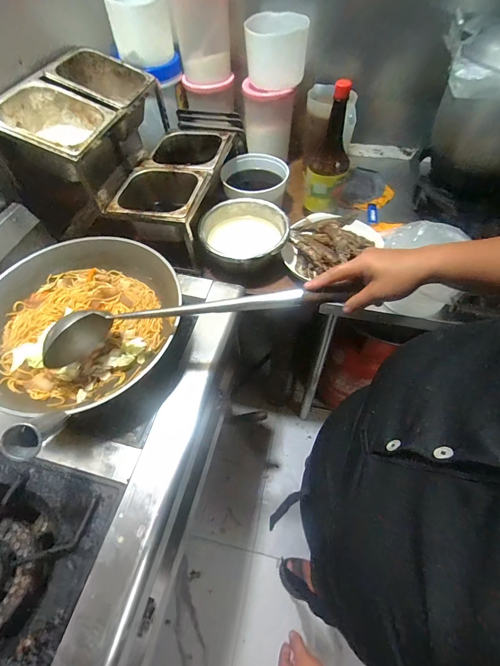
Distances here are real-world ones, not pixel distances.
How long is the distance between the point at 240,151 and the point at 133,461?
0.776 metres

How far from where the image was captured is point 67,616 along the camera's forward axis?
37.7 centimetres

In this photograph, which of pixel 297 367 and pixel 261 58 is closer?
pixel 261 58

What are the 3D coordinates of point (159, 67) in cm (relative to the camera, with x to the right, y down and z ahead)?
(-25.0, -73.0, 87.3)

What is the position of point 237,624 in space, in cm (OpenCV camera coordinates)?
(-3.9, 92.5, 100.9)

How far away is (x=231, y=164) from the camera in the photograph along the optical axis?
850 millimetres

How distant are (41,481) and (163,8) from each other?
3.426 feet

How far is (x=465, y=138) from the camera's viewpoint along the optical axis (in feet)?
2.196

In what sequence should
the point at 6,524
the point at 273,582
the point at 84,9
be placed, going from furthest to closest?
the point at 273,582
the point at 84,9
the point at 6,524

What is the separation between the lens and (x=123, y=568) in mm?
399

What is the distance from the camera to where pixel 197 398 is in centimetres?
122.9

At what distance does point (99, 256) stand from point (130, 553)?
51.2 centimetres

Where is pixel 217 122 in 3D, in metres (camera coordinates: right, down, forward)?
(-0.085, -0.544, 0.817)

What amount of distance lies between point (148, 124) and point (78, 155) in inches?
18.50

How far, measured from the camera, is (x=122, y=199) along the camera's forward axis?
747 millimetres

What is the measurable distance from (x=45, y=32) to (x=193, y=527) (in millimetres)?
1493

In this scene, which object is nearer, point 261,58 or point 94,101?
point 94,101

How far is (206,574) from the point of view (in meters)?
1.061

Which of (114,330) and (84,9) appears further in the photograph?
(84,9)

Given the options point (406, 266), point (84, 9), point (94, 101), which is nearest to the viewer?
point (406, 266)

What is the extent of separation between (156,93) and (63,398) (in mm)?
742

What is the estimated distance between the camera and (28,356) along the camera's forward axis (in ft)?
1.666

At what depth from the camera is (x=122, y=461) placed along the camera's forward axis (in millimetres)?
472
